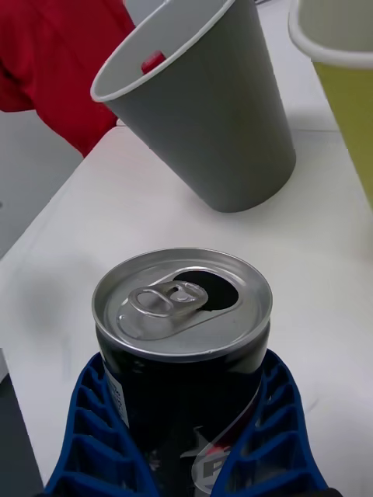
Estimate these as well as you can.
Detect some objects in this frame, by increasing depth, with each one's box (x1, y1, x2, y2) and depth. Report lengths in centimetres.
- yellow-green bin: [288, 0, 373, 208]; 21.1 cm
- gray bin: [91, 0, 295, 212]; 27.9 cm
- red object: [141, 50, 166, 75]; 33.9 cm
- red object: [0, 0, 134, 155]; 88.5 cm

